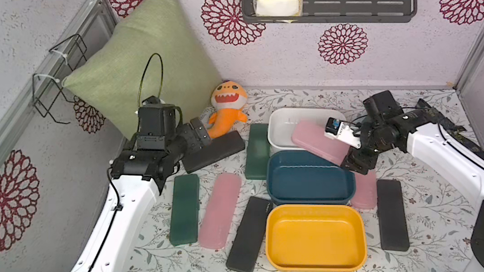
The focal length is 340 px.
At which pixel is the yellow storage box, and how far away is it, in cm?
(332, 236), 87.8 cm
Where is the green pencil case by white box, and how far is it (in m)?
(258, 150), 1.055 m
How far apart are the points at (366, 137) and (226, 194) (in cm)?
44.3
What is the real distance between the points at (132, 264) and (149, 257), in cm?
4.1
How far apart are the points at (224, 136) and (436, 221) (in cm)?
66.5
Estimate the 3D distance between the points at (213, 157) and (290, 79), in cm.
42.1
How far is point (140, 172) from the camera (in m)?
0.526
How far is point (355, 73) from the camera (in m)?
1.248
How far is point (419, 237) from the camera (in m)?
0.889
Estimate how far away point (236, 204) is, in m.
0.950
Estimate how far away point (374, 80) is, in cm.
127.5
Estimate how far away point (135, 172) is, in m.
0.526
